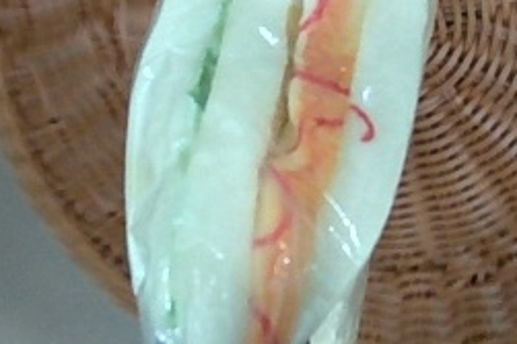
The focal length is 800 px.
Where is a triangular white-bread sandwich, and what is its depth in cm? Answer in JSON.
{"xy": [279, 79], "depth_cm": 14.4}
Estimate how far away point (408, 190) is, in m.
0.316
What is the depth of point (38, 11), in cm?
30.2
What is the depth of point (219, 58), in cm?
14.6
